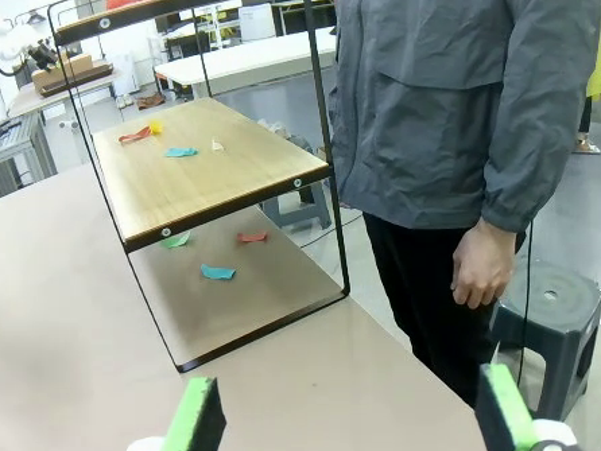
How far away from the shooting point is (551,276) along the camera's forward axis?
1144 millimetres

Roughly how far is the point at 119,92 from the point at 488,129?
5831 mm

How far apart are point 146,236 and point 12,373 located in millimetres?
294

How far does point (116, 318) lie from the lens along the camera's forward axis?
1.872ft

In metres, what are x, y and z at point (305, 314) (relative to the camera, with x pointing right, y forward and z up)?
(0.005, 0.526, -0.098)

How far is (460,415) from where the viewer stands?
38.0 centimetres

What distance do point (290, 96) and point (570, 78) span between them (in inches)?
161.18

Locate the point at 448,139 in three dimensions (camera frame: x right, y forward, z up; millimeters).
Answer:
(178, 565, 106)

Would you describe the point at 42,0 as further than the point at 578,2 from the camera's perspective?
Yes

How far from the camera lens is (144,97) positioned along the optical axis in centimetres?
561.3

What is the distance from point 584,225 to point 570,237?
0.124 m

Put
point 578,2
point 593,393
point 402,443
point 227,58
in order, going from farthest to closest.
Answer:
point 227,58 > point 593,393 > point 578,2 > point 402,443

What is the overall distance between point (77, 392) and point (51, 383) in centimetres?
4.3

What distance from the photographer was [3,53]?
1901 millimetres

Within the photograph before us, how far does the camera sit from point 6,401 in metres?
0.461

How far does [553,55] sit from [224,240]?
49.1 centimetres

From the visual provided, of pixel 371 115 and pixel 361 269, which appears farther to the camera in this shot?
pixel 361 269

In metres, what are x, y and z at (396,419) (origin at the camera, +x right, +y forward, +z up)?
(0.082, 0.389, -0.167)

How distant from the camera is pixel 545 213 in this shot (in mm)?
1971

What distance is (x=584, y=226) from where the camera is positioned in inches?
72.46

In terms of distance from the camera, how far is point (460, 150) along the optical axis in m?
0.566

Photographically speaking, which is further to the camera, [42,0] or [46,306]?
[42,0]

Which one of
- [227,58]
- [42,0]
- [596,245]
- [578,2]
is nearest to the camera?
[578,2]
